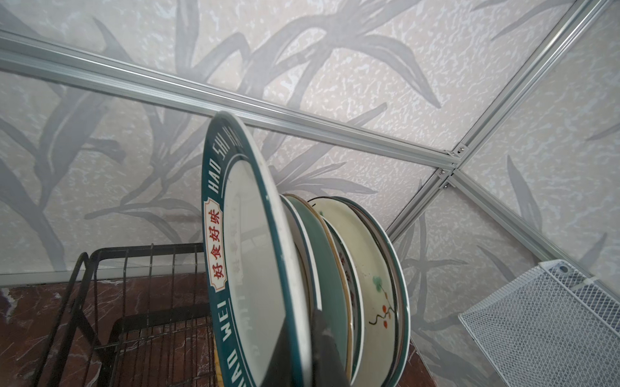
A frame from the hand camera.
how far away is the flower at <386, 313> from the camera in this shot
(Unit: centimetres) Answer: Roughly 17.7 cm.
Find which of pixel <373, 363> and pixel <167, 99> lies farther from the camera. Answer: Pixel <167, 99>.
Say which is more distant from the camera: pixel <115, 329> or pixel <154, 269>. Answer: Pixel <154, 269>.
